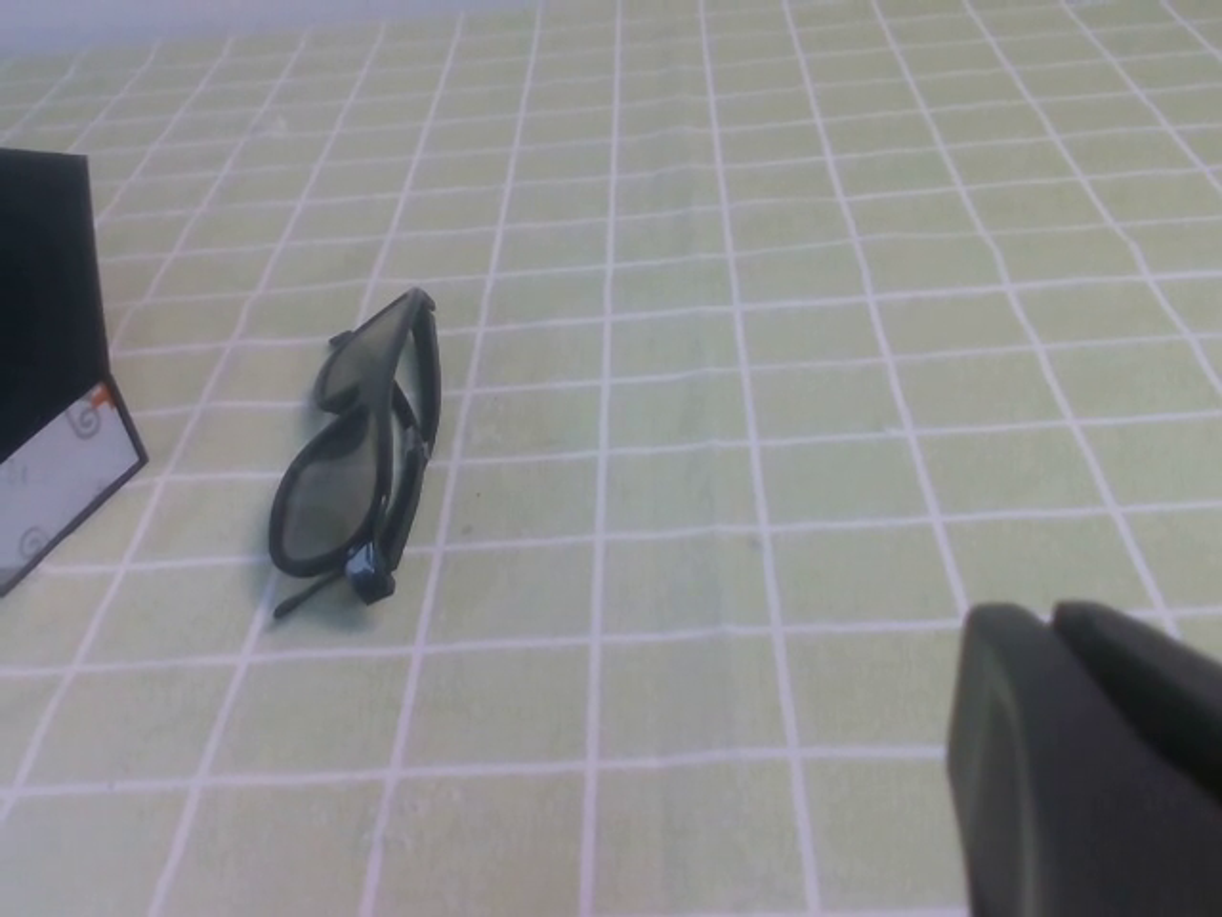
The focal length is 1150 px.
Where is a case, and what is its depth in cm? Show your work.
Position in the image: (48, 413)
Endpoints: (73, 155), (73, 530)
Apparent span = 530 - 155 = 375 px
True span ≈ 11.6 cm
Distance from the camera = focal length * true span / apparent span = 1150 * 11.6 / 375 = 35.6 cm
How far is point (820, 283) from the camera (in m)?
0.443
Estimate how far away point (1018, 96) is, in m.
0.546
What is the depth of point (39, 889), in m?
0.277
